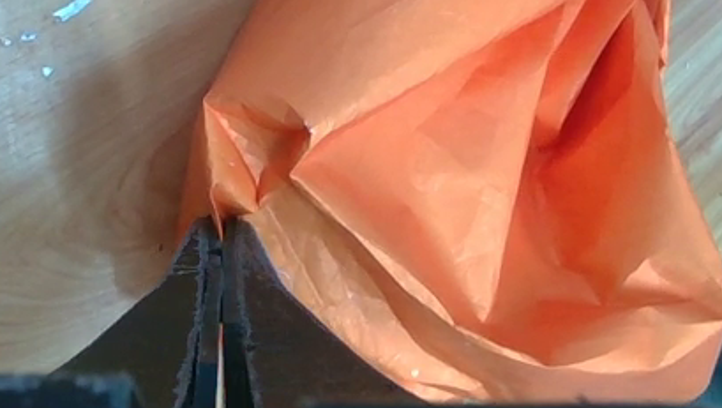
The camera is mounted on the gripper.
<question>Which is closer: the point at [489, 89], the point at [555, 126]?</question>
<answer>The point at [489, 89].</answer>
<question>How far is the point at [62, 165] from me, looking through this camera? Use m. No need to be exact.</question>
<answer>0.14 m.</answer>
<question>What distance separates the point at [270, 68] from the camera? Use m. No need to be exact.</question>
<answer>0.13 m.</answer>
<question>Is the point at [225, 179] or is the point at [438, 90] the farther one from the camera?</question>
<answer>The point at [438, 90].</answer>
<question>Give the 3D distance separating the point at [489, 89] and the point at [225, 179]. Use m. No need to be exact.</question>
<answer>0.06 m.</answer>
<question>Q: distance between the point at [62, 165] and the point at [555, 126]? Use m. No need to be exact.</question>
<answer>0.11 m.</answer>
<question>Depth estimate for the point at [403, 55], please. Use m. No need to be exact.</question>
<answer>0.14 m.</answer>
